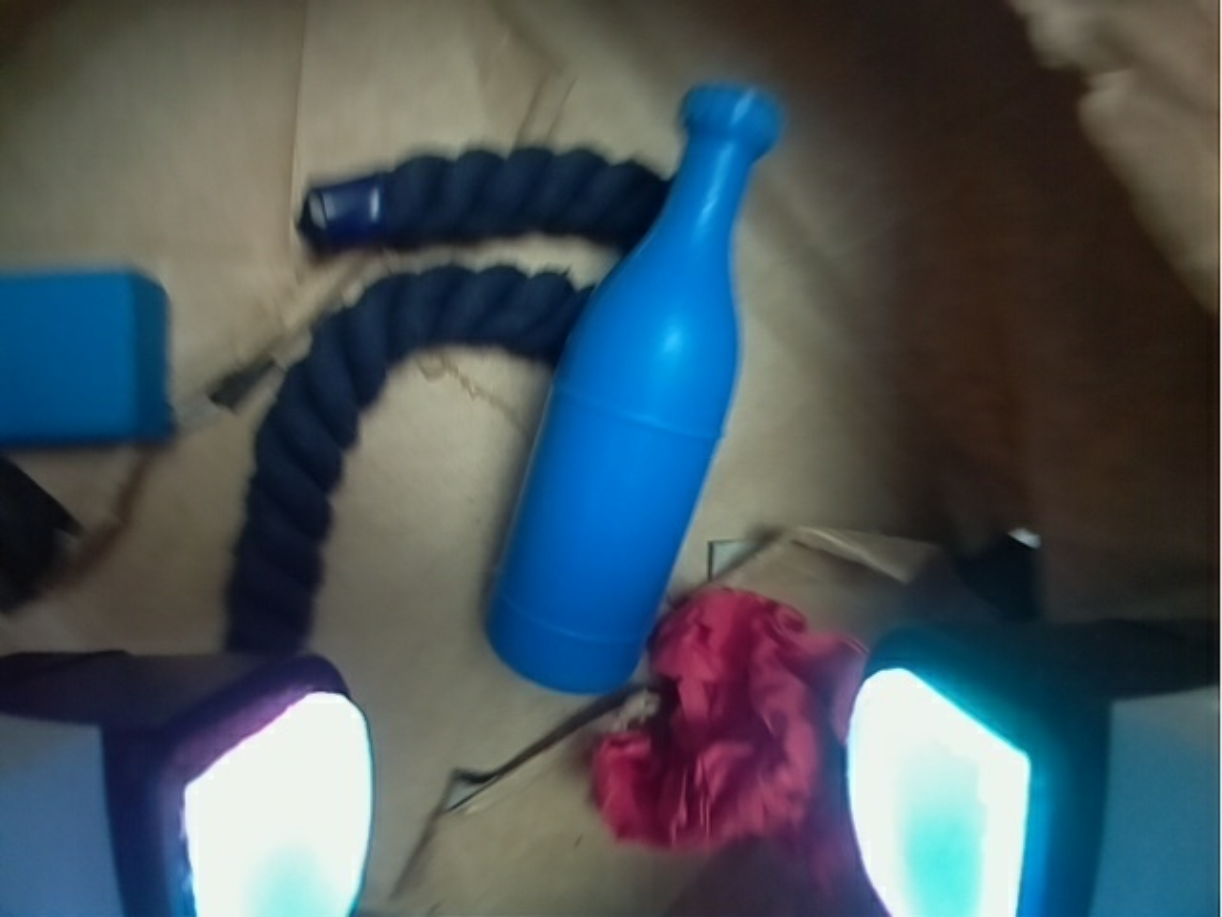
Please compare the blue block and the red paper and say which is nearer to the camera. the blue block
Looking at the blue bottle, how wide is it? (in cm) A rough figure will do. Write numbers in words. three centimetres
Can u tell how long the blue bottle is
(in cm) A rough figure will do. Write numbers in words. eleven centimetres
